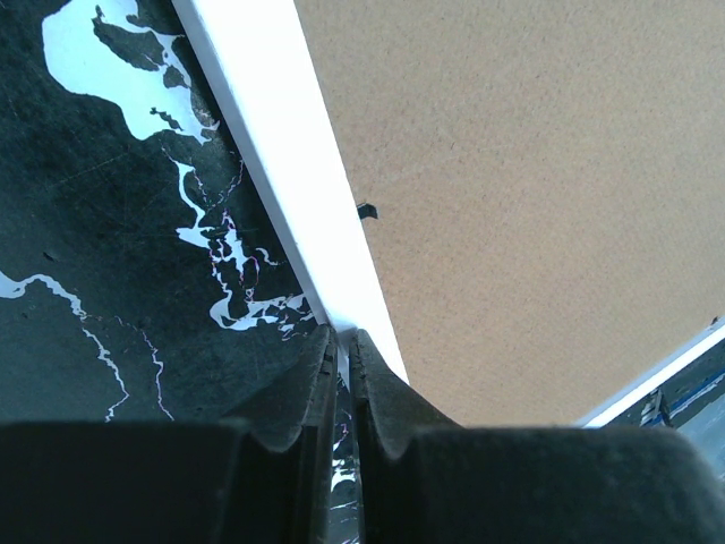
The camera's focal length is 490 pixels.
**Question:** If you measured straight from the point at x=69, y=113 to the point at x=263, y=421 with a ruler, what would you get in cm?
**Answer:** 8.0

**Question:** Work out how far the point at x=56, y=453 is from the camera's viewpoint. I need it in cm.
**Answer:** 3.1

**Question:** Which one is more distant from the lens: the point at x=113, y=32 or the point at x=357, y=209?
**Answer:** point at x=357, y=209

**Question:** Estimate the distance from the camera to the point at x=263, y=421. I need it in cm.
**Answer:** 7.8

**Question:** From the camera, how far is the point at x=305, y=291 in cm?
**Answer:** 15.3

